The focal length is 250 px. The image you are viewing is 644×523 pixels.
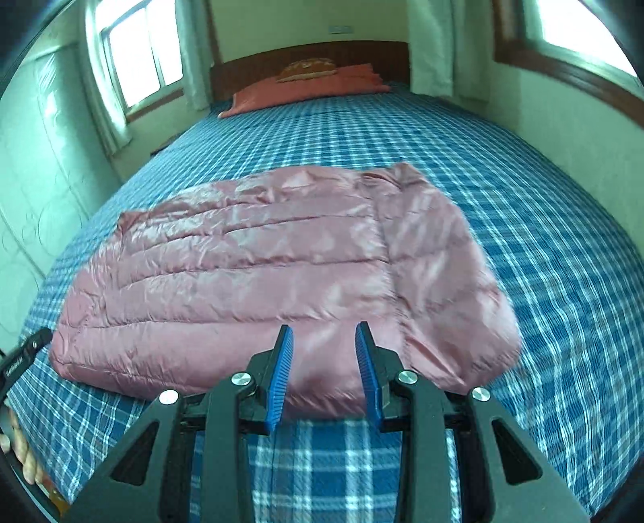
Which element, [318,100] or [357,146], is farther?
[318,100]

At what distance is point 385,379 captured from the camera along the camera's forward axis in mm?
76

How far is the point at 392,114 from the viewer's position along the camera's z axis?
0.697 meters

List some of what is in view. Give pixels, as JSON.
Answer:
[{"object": "window", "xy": [141, 52]}]

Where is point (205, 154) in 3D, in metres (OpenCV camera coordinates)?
(-0.379, -0.367, 0.651)

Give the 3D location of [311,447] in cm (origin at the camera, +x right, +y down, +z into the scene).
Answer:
(-0.9, 11.8, 13.5)

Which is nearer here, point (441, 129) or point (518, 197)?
point (518, 197)

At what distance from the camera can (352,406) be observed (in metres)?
0.136

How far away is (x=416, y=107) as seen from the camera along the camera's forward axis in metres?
0.774

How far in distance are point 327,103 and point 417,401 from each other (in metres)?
1.186

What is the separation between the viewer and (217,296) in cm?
18.9

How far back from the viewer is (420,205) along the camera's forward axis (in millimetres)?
237

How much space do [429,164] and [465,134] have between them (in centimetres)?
29.2

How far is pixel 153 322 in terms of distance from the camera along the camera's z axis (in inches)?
6.96

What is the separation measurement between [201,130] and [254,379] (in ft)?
4.377

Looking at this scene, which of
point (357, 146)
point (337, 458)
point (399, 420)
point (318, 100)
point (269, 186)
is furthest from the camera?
point (318, 100)

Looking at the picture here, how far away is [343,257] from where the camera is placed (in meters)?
0.205

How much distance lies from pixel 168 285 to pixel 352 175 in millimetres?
257
